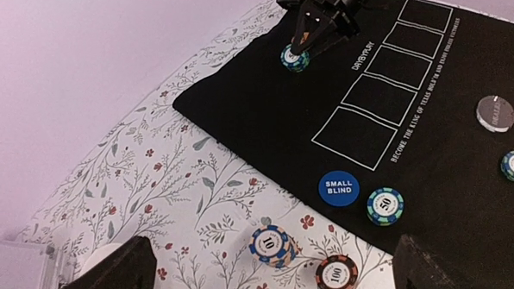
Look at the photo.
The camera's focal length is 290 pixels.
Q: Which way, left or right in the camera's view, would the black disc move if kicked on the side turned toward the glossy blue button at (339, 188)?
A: right
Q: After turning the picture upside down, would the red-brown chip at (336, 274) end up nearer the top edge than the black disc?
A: yes
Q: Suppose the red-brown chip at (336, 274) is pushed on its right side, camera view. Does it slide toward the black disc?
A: no
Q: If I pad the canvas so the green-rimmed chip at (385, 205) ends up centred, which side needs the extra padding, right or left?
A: right
